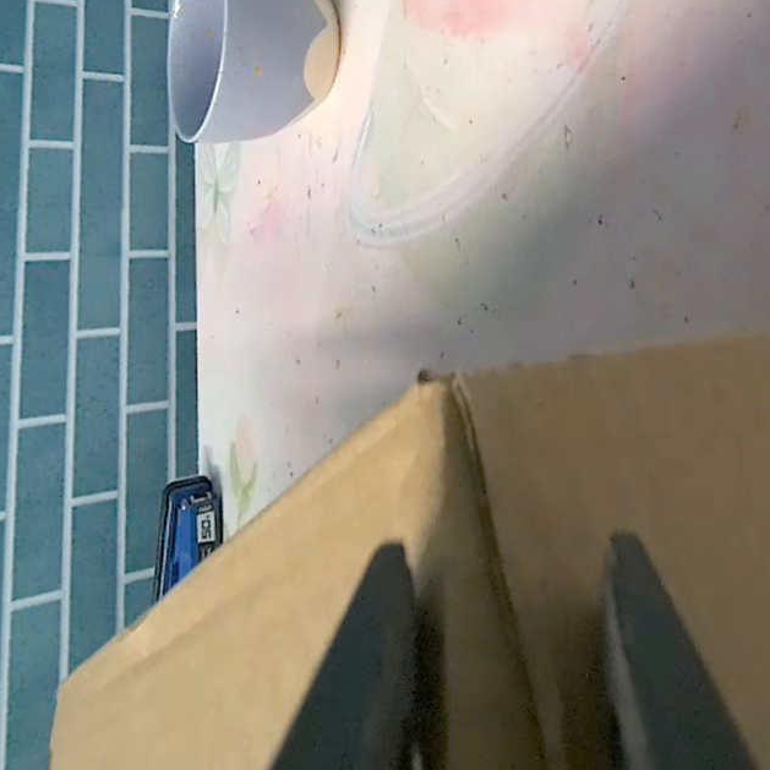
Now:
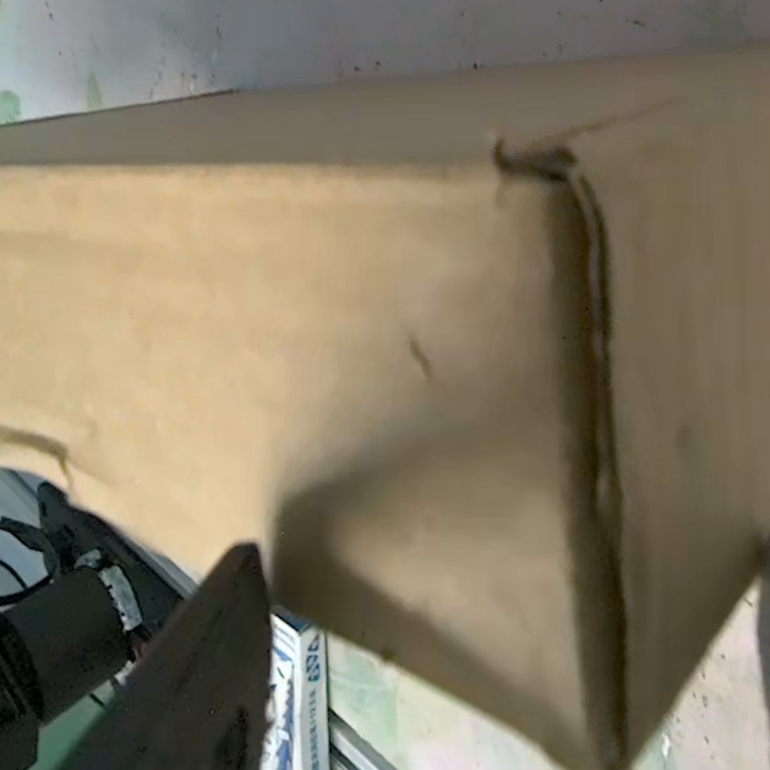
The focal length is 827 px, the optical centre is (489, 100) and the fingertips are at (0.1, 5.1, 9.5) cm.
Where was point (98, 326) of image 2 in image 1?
[231, 674]
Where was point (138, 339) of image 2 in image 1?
[251, 666]
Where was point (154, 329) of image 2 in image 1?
[261, 649]
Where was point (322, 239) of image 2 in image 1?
[348, 493]
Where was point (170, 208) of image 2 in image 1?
[279, 529]
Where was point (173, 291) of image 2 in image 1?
[275, 602]
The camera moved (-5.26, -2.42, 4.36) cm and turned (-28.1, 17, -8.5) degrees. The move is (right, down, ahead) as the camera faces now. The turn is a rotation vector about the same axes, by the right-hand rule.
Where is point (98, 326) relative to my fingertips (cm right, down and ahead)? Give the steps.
Same point in image 1: (231, 674)
Lens distortion: small, but non-square pixels can throw off triangulation
Depth by eye ≈ 11.6 cm
Right of the camera ≈ -5.5 cm
Down from the camera ≈ 3.0 cm
Offset = (right, down, depth) - fingertips = (-5.5, 3.0, 11.6) - (0.1, 5.1, 9.5) = (-5.6, -2.1, 2.1) cm
If I closed now, would that point be between the fingertips? no
